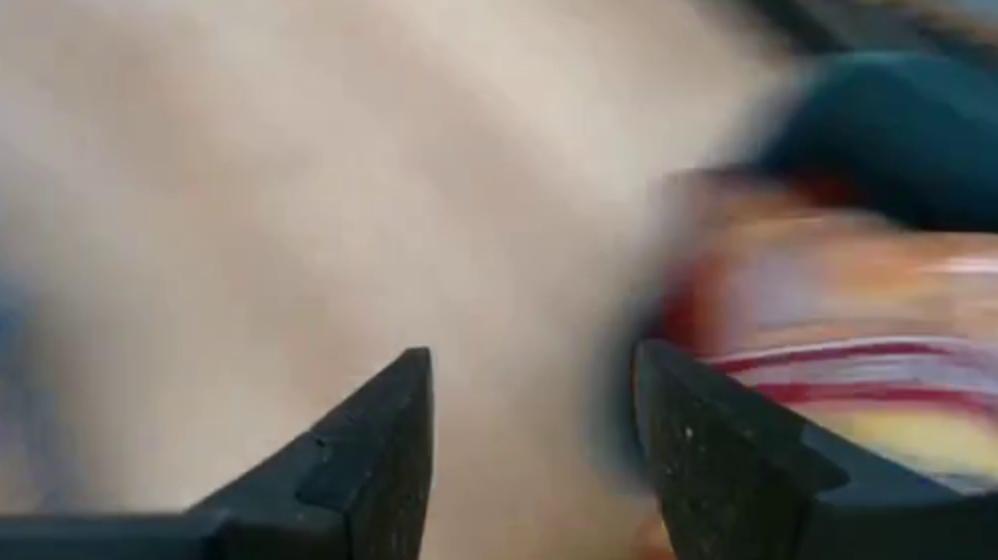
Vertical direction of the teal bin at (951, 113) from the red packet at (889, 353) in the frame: up
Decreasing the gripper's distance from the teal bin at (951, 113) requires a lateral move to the right.
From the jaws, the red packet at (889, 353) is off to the right as seen in the photo.
